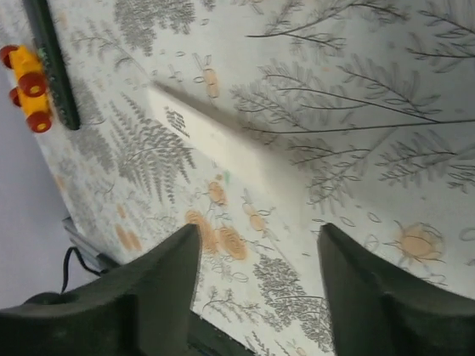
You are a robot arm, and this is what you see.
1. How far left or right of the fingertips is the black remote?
19.9 centimetres to the left
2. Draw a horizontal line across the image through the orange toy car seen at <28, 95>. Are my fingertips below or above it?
below
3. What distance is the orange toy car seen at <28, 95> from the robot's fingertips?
about 39.2 centimetres
